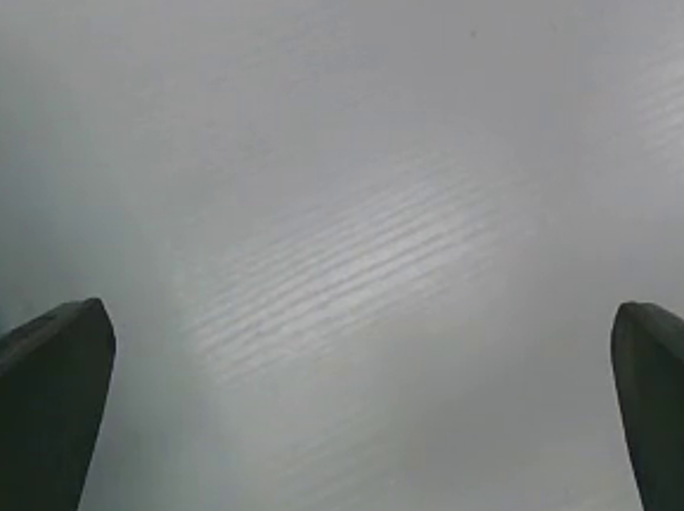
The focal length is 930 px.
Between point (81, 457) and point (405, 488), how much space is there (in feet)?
0.639

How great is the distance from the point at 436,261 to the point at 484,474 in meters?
0.074

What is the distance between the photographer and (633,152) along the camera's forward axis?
1.023 ft

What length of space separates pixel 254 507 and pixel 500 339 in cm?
10.4

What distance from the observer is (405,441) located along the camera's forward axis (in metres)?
0.321

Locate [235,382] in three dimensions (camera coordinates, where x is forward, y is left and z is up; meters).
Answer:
(0.332, 0.037, -0.044)

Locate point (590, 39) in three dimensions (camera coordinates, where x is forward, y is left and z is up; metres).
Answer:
(0.316, -0.087, 0.076)

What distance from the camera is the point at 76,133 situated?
347mm

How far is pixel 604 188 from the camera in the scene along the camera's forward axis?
313 mm

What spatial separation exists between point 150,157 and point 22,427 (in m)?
0.231

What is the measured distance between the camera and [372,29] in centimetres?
32.9

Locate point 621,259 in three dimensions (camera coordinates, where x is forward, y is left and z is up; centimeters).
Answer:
(31.1, -9.5, -0.1)

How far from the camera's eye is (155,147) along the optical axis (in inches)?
13.43

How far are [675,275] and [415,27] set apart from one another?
0.411ft

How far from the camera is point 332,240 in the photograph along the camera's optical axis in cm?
32.8

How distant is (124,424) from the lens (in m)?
0.338

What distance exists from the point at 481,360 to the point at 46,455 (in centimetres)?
21.0

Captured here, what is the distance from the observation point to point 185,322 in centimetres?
33.6
